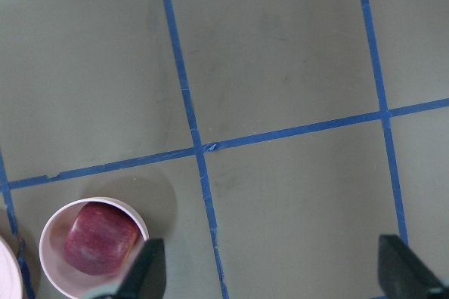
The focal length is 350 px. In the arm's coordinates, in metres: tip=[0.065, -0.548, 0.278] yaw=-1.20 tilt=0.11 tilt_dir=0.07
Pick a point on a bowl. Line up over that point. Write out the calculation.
Bowl: pixel (71, 282)
Going straight down, the gripper lands at: (248, 166)
Offset right in the picture ~ -0.206 m
Offset up in the picture ~ -0.125 m
Picture right, in the arm's axes = (cos(yaw), sin(yaw)) = (cos(-1.20), sin(-1.20)) = (0.362, -0.932)
Picture up, in the arm's axes = (-sin(yaw), cos(yaw)) = (0.932, 0.362)
Move = offset right * picture right + offset up * picture up = -0.206 * (0.362, -0.932) + (-0.125) * (0.932, 0.362) = (-0.191, 0.147) m
Goal = tip + move = (0.065, -0.548) + (-0.191, 0.147) = (-0.126, -0.401) m
Length of the move = sqrt((-0.191)**2 + 0.147**2) = 0.241 m
Lined up to begin with (within 0.02 m)? 0.241 >= 0.02, so no
